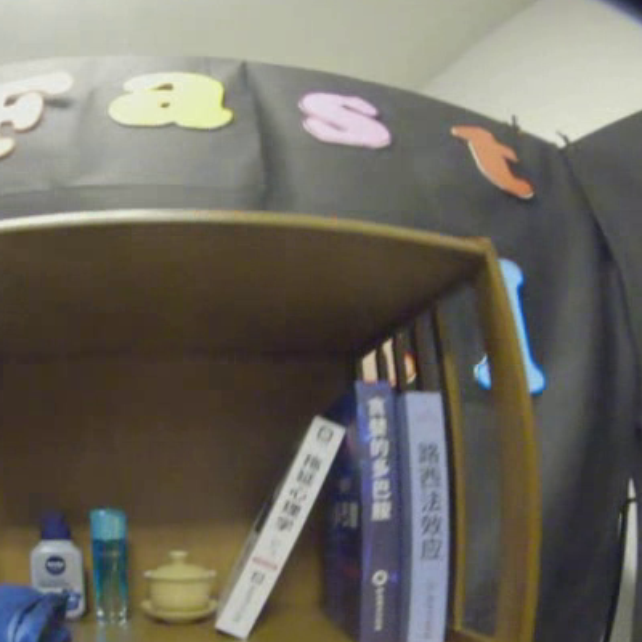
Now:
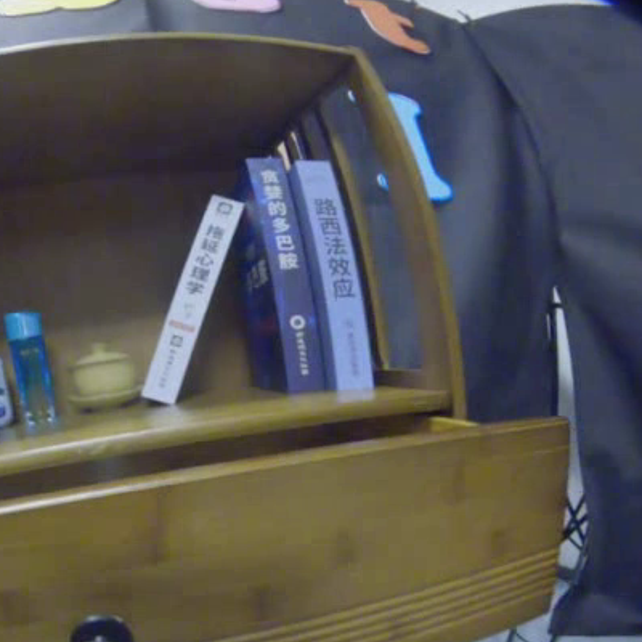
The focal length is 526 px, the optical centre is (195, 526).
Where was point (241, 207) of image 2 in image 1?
[342, 434]
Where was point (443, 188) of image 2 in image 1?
[538, 378]
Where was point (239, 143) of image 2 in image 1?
[348, 335]
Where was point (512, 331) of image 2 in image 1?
[585, 538]
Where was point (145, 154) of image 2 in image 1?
[252, 343]
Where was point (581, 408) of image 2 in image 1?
[640, 602]
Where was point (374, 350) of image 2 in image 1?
[450, 607]
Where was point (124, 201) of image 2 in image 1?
[225, 390]
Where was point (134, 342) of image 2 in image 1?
[214, 551]
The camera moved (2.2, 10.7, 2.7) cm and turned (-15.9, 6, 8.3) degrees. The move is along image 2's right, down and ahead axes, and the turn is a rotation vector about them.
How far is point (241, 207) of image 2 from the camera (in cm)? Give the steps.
In image 1: (342, 434)
Lens distortion: too large to triangulate
Estimated depth ~ 42.5 cm
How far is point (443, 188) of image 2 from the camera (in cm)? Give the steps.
In image 1: (538, 378)
Lens distortion: too large to triangulate
Estimated depth ~ 66.9 cm
